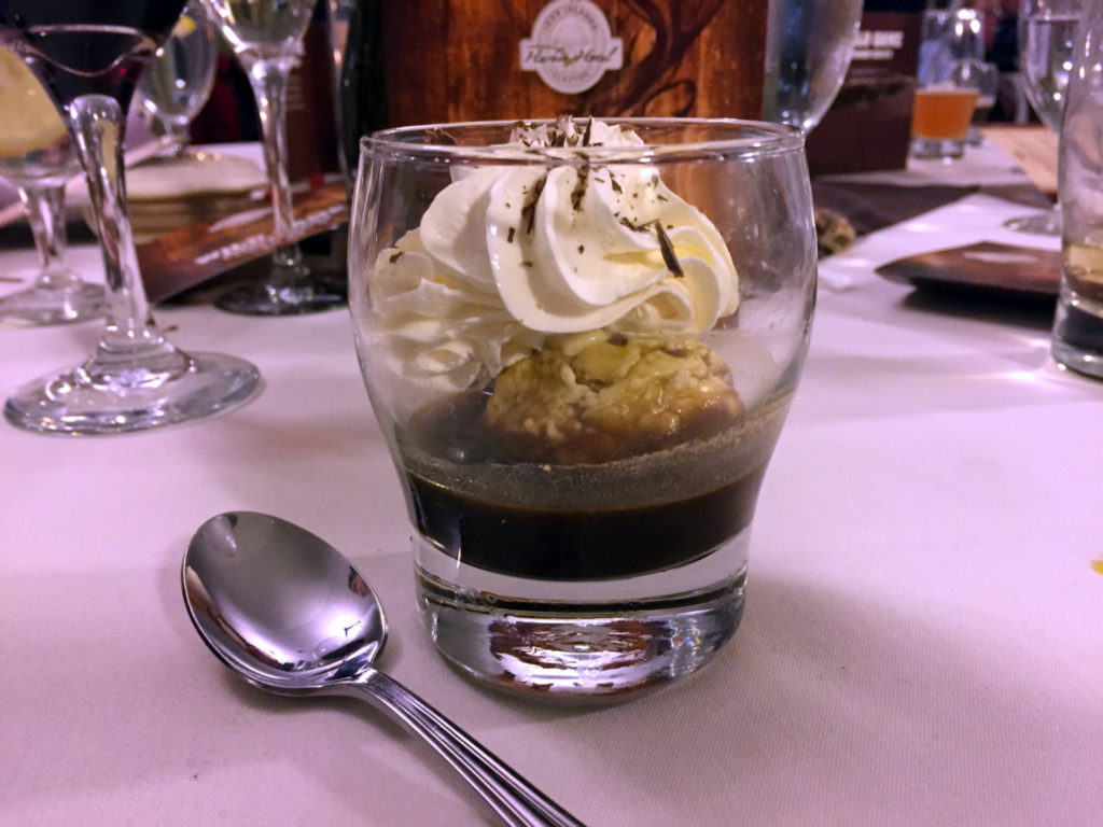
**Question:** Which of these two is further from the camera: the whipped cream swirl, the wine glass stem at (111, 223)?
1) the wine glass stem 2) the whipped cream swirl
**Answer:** 1)

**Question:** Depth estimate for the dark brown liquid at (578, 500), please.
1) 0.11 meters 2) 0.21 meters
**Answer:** 2)

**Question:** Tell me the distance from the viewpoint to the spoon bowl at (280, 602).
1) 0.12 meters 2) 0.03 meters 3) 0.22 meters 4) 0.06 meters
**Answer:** 3)

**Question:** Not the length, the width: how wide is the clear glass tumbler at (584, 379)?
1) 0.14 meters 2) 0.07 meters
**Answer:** 2)

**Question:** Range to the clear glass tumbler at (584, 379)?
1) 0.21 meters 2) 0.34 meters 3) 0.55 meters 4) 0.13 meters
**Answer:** 1)

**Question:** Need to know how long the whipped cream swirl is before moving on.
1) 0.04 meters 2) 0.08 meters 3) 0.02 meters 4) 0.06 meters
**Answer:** 4)

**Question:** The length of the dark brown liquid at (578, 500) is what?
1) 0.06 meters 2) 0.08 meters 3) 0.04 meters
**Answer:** 1)

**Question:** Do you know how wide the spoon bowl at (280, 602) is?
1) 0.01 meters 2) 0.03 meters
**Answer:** 2)

